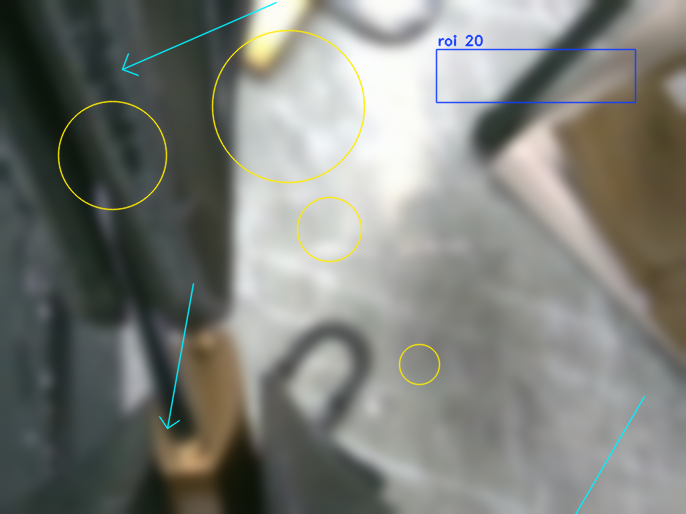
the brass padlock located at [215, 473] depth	107 millimetres.
